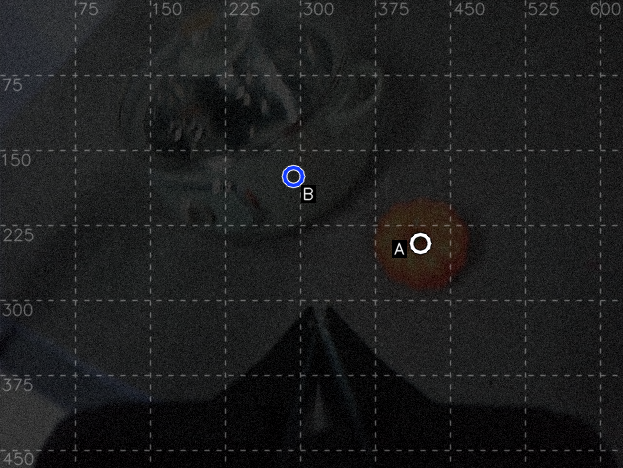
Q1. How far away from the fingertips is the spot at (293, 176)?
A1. 10.7 inches

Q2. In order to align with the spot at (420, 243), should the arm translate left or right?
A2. right

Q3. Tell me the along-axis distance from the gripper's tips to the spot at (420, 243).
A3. 9.0 inches

